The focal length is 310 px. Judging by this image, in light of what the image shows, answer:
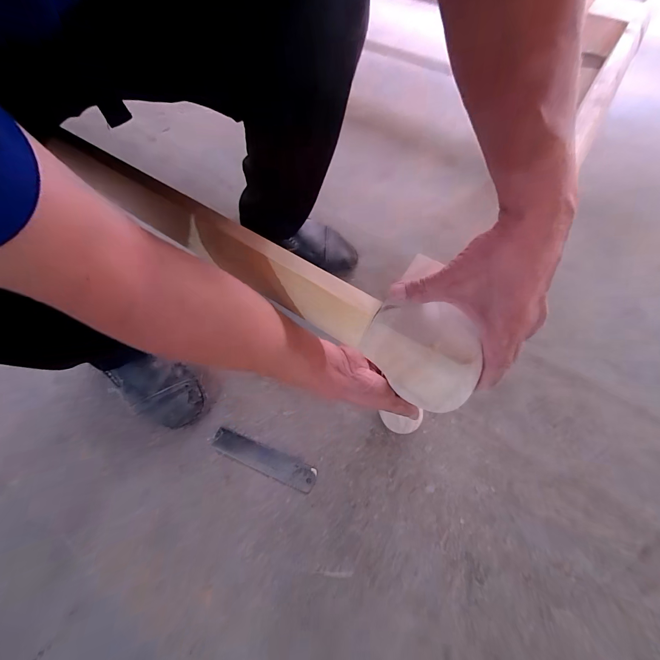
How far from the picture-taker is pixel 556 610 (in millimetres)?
436

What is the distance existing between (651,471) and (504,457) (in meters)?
0.240

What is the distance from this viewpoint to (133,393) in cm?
51.6

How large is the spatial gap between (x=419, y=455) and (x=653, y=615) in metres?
0.369

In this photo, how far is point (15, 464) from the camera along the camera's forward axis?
0.531 m

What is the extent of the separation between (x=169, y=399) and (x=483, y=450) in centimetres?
53.1

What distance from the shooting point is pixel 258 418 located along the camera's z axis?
536mm

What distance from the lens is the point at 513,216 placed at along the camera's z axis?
0.232 meters

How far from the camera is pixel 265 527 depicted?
47.2cm

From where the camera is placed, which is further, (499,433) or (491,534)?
(499,433)

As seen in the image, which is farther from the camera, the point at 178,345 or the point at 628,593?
the point at 628,593

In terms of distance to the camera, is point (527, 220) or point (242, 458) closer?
point (527, 220)

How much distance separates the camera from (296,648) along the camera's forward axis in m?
0.415

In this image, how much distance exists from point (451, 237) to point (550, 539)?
1.860 feet

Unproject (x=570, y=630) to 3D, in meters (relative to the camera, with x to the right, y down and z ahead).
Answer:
(0.336, 0.419, 0.428)

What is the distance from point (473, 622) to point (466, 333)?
17.16 inches

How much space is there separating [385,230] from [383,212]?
0.060 m

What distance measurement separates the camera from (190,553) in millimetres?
465

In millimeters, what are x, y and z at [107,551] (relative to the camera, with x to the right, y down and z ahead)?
(-330, 329, 456)

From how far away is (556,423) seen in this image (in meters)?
0.530

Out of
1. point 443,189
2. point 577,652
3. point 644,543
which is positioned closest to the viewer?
point 577,652

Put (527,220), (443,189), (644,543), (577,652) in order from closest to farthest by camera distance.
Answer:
(527,220)
(577,652)
(644,543)
(443,189)

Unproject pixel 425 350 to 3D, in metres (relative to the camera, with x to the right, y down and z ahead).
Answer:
(0.088, 0.019, 0.283)
